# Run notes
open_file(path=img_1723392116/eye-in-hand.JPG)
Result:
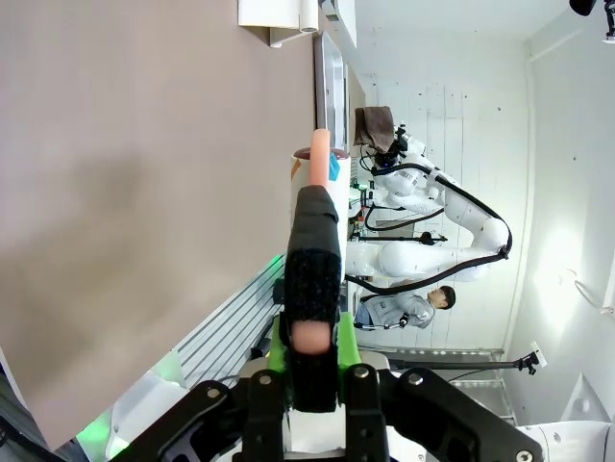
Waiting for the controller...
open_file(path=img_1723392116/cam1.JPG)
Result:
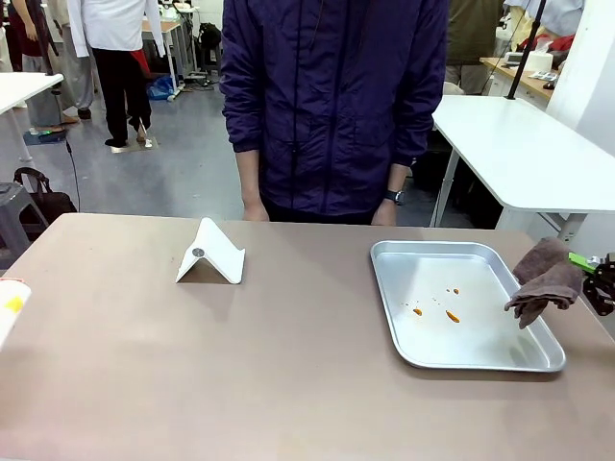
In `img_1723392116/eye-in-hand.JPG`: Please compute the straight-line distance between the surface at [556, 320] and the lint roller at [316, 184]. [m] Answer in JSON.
{"value_m": 3.73}
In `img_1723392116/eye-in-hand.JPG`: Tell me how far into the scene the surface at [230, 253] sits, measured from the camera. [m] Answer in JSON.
{"value_m": 0.43}
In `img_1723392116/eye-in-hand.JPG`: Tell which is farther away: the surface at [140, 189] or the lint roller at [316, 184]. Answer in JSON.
{"value": "surface at [140, 189]"}
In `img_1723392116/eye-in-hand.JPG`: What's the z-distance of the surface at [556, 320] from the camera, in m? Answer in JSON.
{"value_m": 2.87}
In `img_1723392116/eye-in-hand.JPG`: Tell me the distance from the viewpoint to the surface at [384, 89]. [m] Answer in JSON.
{"value_m": 4.00}
